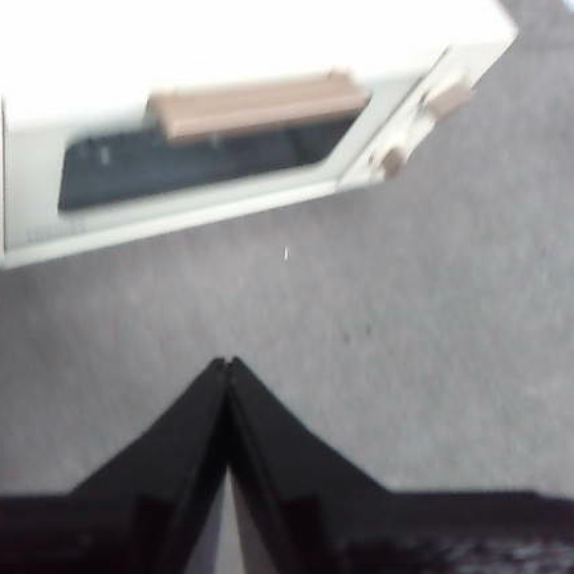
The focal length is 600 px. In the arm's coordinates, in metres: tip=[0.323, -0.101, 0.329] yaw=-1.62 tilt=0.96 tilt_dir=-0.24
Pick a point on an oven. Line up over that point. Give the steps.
Oven: pixel (191, 84)
Going straight down, the gripper lands at: (95, 570)
Offset right in the picture ≈ 0.007 m
Offset up in the picture ≈ 0.215 m
Picture right, in the arm's axes = (cos(yaw), sin(yaw)) = (cos(-1.62), sin(-1.62)) = (-0.049, -0.999)
Picture up, in the arm's axes = (-sin(yaw), cos(yaw)) = (0.999, -0.049)
Move = offset right · picture right + offset up · picture up = 0.007 · (-0.049, -0.999) + 0.215 · (0.999, -0.049) = (0.214, -0.018) m
New position = tip + move = (0.323, -0.101) + (0.214, -0.018) = (0.537, -0.119) m
Distance to move = √(0.214² + (-0.018)²) = 0.215 m
Lined up before the move (within 0.02 m)? 0.215 ≥ 0.02, so no
